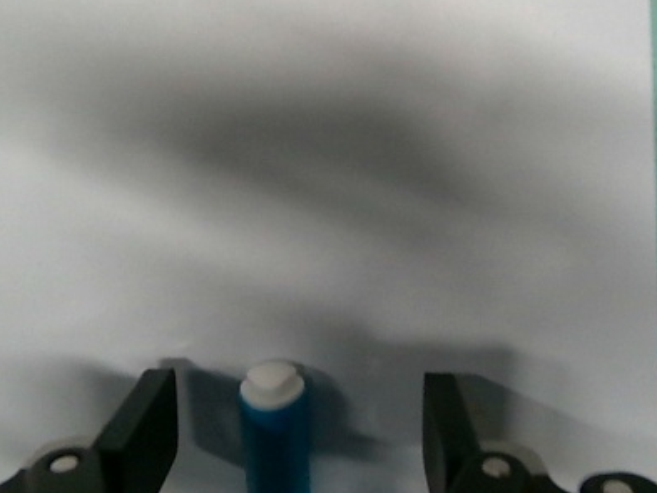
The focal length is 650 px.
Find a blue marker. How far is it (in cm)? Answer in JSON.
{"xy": [278, 470], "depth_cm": 15.2}
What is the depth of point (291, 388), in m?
0.15
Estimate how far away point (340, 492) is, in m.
0.17
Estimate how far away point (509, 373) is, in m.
0.16
